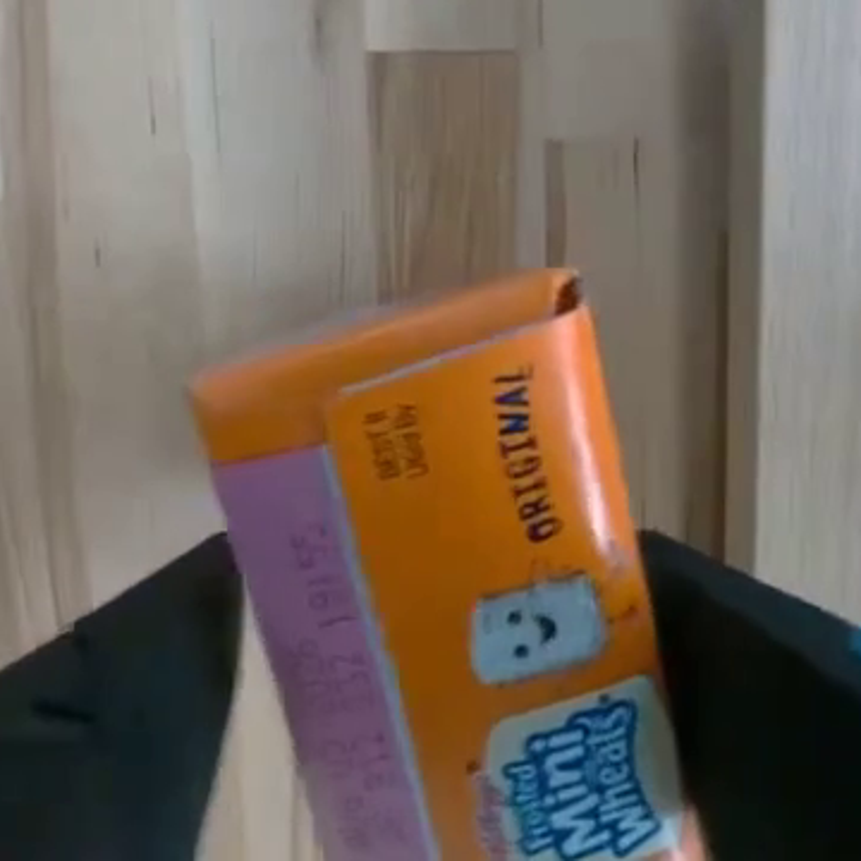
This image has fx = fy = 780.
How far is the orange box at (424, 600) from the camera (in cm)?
8.2
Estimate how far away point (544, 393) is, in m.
0.076
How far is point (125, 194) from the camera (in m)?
0.189
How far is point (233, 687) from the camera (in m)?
0.095
